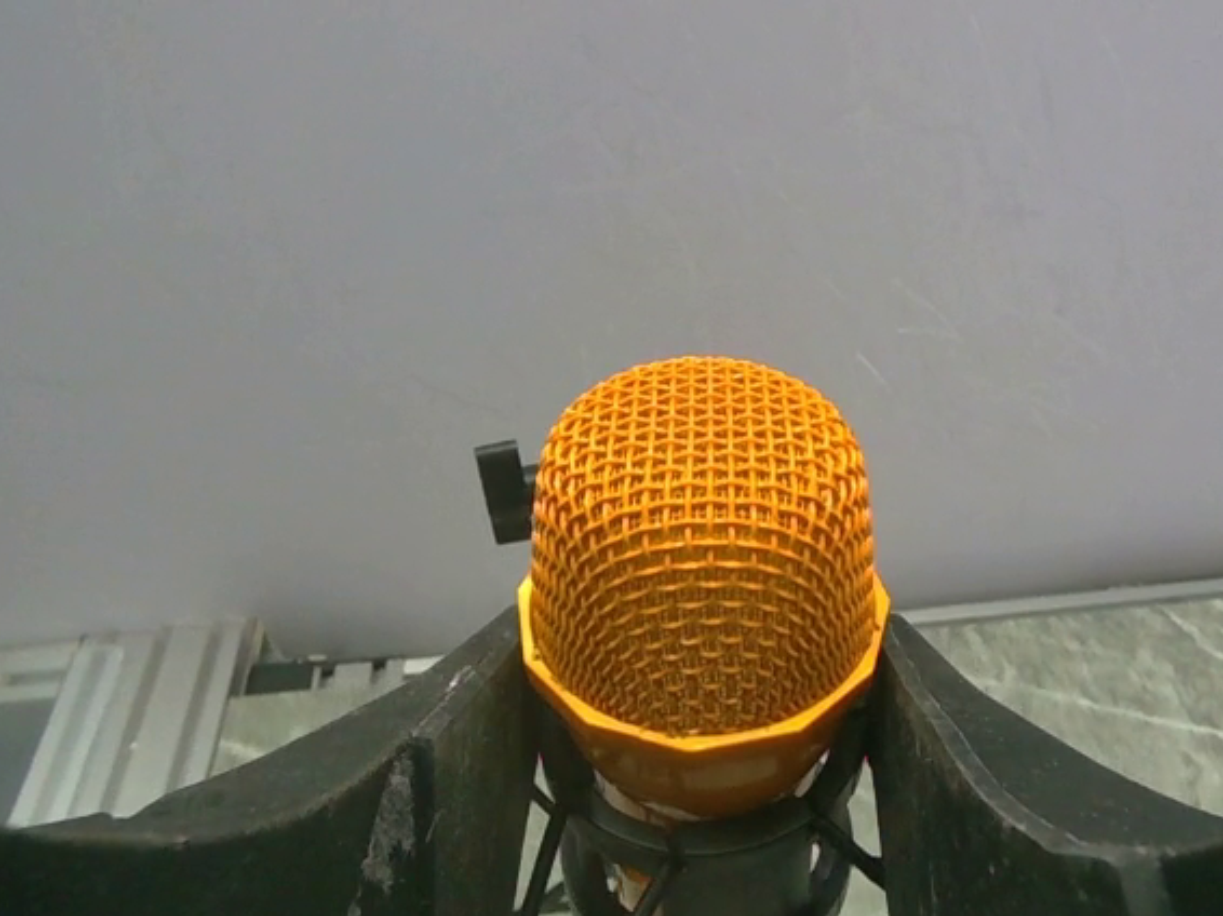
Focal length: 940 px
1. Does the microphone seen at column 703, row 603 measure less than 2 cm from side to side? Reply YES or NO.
NO.
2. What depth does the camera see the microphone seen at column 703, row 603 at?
4.2 in.
